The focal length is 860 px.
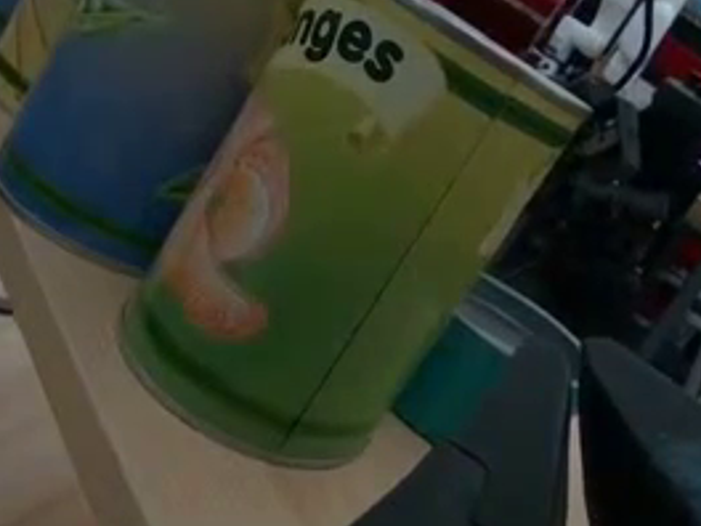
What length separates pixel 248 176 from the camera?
0.175 meters

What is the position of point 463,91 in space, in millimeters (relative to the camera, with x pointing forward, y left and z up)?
(158, -21, 32)

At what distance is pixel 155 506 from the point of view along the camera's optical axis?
0.510 feet

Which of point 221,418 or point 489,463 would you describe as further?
point 221,418

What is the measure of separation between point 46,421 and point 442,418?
8.80 inches

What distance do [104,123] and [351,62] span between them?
2.73 inches

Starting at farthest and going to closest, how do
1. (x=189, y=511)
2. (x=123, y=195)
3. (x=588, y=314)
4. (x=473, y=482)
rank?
1. (x=588, y=314)
2. (x=123, y=195)
3. (x=189, y=511)
4. (x=473, y=482)

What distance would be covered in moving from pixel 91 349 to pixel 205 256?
1.15 inches

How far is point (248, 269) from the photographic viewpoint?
0.177m

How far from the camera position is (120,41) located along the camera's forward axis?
19.9cm

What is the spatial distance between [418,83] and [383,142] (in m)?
0.013

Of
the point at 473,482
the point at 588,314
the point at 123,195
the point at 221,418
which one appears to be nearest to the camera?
the point at 473,482

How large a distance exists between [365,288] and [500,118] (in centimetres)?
4.3

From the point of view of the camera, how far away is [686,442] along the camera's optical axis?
0.237 ft

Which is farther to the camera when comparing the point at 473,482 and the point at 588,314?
the point at 588,314

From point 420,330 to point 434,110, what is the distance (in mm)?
49

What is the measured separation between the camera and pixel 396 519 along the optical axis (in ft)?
0.207

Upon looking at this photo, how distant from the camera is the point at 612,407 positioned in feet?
0.278

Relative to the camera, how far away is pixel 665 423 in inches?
3.01

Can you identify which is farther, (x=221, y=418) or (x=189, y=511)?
(x=221, y=418)

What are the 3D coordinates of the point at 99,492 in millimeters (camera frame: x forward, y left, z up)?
(162, 43, -40)

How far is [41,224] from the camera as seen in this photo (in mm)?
213

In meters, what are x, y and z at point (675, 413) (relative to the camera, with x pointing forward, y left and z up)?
(0.078, -0.031, -0.014)
